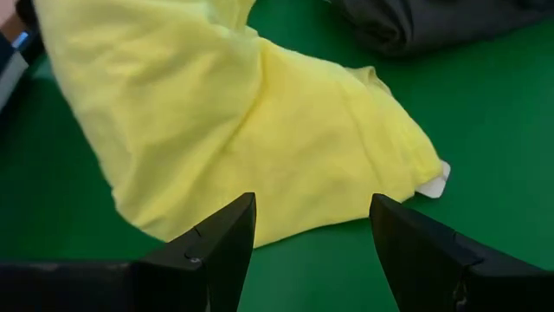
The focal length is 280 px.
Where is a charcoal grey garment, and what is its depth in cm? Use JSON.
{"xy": [404, 27], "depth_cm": 21.5}
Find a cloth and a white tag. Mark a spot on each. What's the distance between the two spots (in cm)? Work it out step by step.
Cloth: pixel (220, 116), depth: about 16.7 cm
White tag: pixel (431, 189), depth: about 18.9 cm
Difference in the image plane: about 14.6 cm
Depth difference = 18.9 - 16.7 = 2.2 cm
Straight-line distance = sqrt(difference in the image plane^2 + depth difference^2) = sqrt(14.6^2 + 2.2^2) = 14.8 cm
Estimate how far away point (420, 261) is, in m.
0.072
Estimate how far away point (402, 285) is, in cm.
8.2
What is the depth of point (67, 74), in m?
0.150
